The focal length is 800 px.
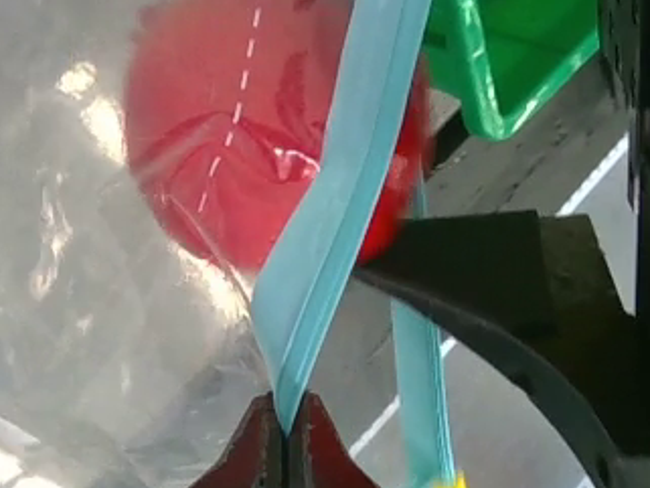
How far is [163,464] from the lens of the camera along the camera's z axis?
371 millimetres

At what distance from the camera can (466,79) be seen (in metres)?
0.334

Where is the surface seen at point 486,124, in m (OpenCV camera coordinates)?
(0.070, -0.051, 0.351)

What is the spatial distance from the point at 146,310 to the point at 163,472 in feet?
0.298

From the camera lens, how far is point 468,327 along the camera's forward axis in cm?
19.0

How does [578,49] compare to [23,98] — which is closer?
[23,98]

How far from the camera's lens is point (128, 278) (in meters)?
0.322

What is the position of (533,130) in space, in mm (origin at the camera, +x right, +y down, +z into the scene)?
(124, -67, 483)

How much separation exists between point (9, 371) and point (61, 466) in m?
0.057

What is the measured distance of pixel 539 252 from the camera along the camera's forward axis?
8.13 inches

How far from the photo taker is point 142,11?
28.7cm

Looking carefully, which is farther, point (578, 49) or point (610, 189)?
point (610, 189)

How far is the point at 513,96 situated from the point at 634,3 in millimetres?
204

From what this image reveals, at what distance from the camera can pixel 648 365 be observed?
167 mm

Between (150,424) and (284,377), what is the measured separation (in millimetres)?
240

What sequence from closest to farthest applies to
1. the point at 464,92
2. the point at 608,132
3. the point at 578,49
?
the point at 464,92, the point at 578,49, the point at 608,132

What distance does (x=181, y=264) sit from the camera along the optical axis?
0.338 meters

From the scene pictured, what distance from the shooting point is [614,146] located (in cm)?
55.7

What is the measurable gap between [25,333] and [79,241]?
41mm

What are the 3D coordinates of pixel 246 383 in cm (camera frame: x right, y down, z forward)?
(-4.0, 7.0, 39.2)

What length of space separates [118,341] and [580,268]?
201mm

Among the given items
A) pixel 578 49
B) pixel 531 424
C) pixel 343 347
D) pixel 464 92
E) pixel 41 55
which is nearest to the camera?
pixel 41 55
